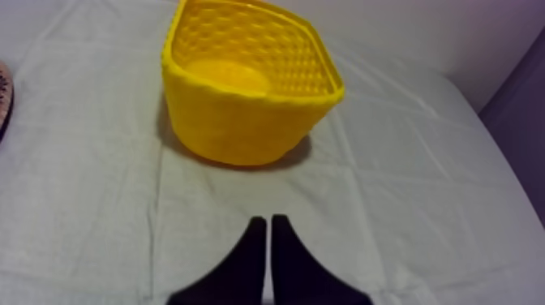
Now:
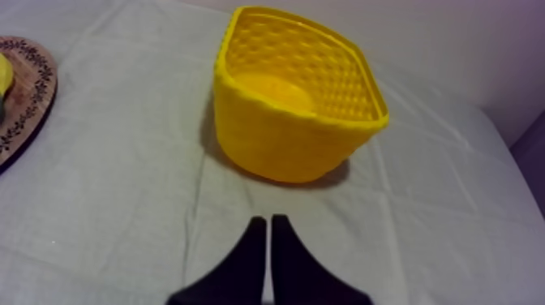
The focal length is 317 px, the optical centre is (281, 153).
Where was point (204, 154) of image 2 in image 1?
[162, 146]
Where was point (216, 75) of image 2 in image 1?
[163, 65]
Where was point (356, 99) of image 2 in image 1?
[311, 75]
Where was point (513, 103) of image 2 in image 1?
[478, 68]
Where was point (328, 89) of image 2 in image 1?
[283, 68]
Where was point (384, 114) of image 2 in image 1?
[339, 87]
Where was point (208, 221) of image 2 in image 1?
[171, 212]
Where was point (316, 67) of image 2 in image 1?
[270, 48]
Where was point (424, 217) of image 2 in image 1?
[393, 188]
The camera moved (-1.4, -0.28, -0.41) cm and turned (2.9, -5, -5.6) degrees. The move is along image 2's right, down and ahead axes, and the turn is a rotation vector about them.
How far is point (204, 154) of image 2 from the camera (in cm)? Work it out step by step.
Same point in image 1: (162, 146)
Lens distortion: too large to triangulate
Depth by eye: about 31.8 cm
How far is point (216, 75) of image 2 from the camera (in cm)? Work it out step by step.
Same point in image 1: (163, 65)
Lens distortion: too large to triangulate
Depth by eye: about 24.6 cm
